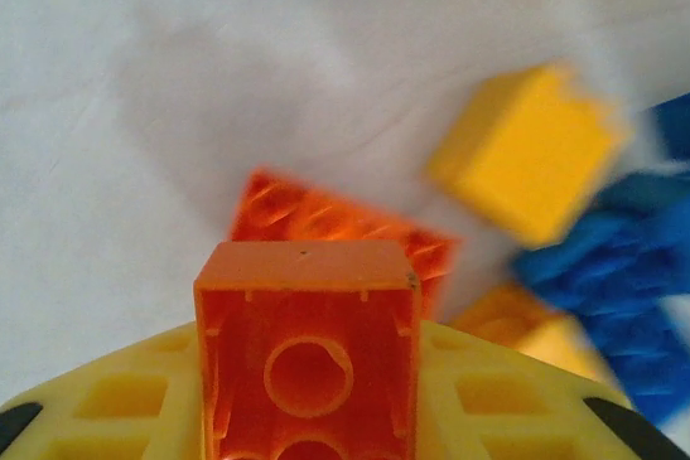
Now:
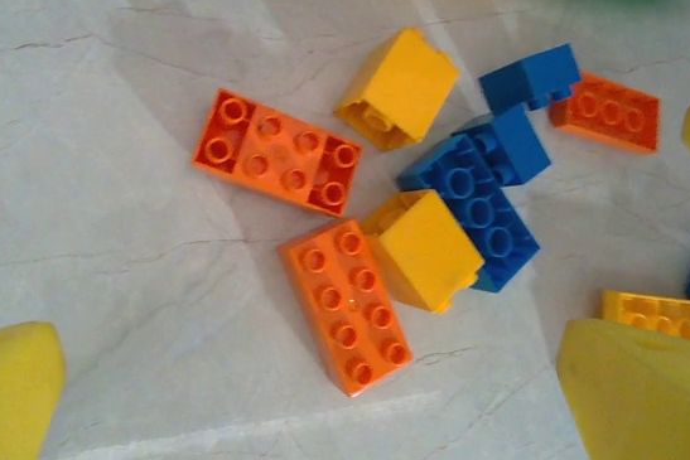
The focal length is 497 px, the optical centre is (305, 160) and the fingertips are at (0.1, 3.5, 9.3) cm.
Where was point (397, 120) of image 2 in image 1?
[517, 213]
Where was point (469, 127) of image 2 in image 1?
[632, 199]
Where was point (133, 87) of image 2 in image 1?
[145, 152]
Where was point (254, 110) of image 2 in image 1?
[301, 199]
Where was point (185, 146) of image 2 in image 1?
[216, 229]
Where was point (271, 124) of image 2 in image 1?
[324, 223]
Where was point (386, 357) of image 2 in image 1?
out of view
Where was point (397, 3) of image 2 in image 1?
[529, 1]
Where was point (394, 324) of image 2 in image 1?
out of view
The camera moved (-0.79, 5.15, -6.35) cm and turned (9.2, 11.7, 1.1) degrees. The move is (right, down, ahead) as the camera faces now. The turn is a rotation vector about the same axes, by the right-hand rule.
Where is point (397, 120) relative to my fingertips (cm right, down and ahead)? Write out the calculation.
Same point in image 1: (517, 213)
Lens distortion: small
Corrected for the turn = (517, 213) rotated by (-9.2, -11.7, -1.1) degrees = (411, 287)
Parallax in y = 287 - 120 = 167 px
Pixels from centre = 287 - 160 = 127 px
Depth = (focal length · move down - pixels from centre · move ahead) / parallax = (497 · 5.15 - 127 · (-6.35)) / 167 = (2559.55 - (-806.45)) / 167 = 3366 / 167 = 20.2 cm
Right of the camera = (x - centre x) · depth / focal length = (397 - 305) · 20.2 / 497 = 3.7 cm
Down from the camera = (y - centre y) · depth / focal length = (120 - 160) · 20.2 / 497 = -1.6 cm
From the fingertips = (right, down, depth) - fingertips = (3.7, -1.6, 20.2) - (0.1, 3.5, 9.3) = (3.6, -5.1, 10.9) cm
If I closed now, would that point be between the fingertips? no
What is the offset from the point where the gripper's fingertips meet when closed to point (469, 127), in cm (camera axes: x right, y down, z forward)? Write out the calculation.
Same point in image 1: (632, 199)
Lens distortion: small
Corrected for the turn = (632, 199) rotated by (-9.2, -11.7, -1.1) degrees = (509, 268)
Parallax in y = 268 - 127 = 141 px
Pixels from centre = 268 - 160 = 108 px
Depth = (focal length · move down - pixels from centre · move ahead) / parallax = (497 · 5.15 - 108 · (-6.35)) / 141 = (2559.55 - (-685.8)) / 141 = 3245.35 / 141 = 23.0 cm
Right of the camera = (x - centre x) · depth / focal length = (469 - 305) · 23.0 / 497 = 7.6 cm
Down from the camera = (y - centre y) · depth / focal length = (127 - 160) · 23.0 / 497 = -1.5 cm
From the fingertips = (right, down, depth) - fingertips = (7.6, -1.5, 23.0) - (0.1, 3.5, 9.3) = (7.5, -5.0, 13.7) cm
If I closed now, would that point be between the fingertips? no
